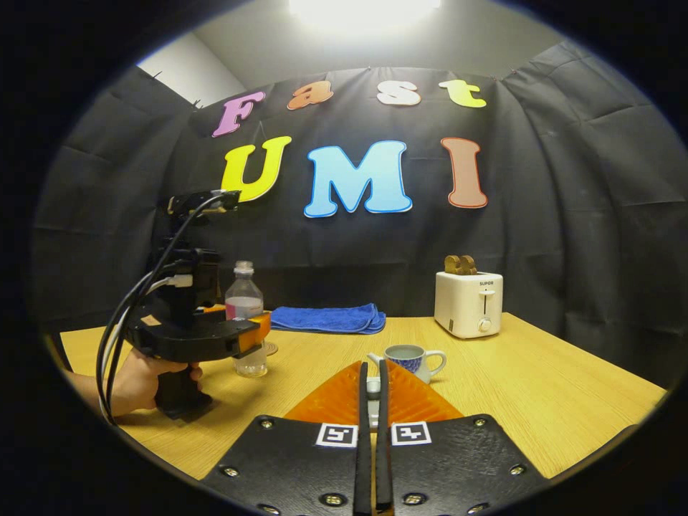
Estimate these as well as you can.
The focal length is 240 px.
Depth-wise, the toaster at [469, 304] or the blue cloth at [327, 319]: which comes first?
The toaster
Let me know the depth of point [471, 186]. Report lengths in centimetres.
Approx. 64.9 centimetres
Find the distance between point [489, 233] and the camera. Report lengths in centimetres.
Approx. 63.0 centimetres
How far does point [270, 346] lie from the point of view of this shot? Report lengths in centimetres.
Approx. 44.9 centimetres
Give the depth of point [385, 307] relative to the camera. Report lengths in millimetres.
Approx. 684 millimetres
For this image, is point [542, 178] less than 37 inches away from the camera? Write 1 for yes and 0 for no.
1
